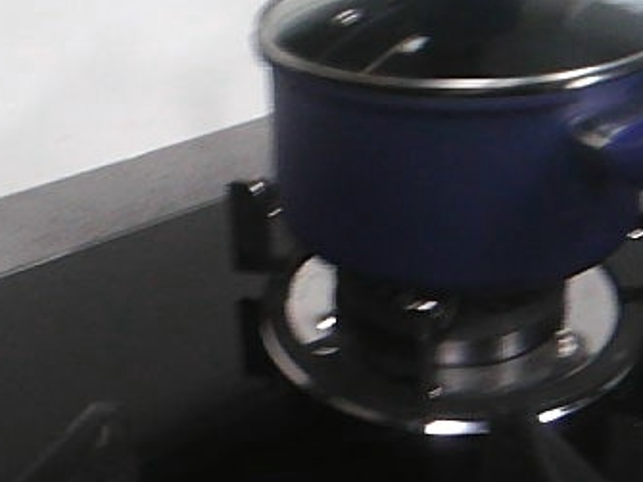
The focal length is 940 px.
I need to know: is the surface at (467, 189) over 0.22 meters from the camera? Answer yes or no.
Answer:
yes
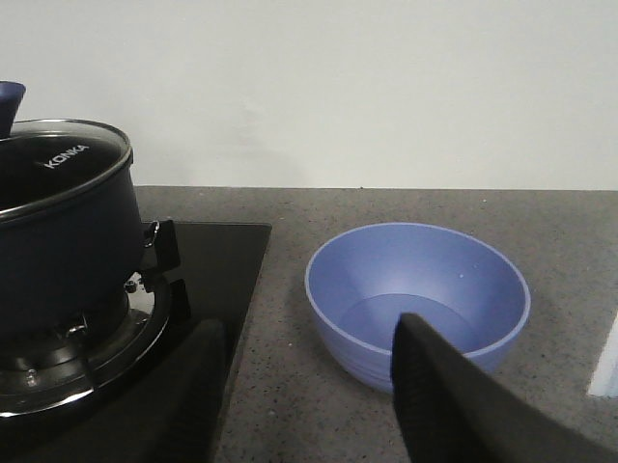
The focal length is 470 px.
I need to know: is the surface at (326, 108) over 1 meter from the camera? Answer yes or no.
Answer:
no
